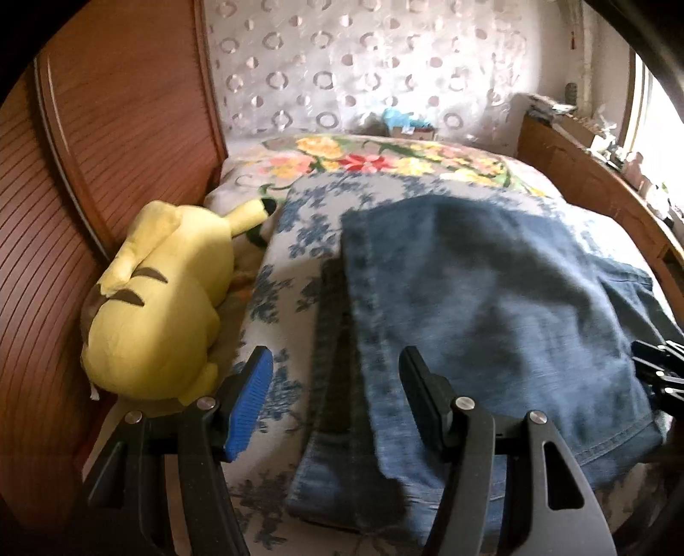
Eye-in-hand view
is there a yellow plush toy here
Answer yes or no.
yes
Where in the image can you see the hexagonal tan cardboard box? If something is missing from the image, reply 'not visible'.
not visible
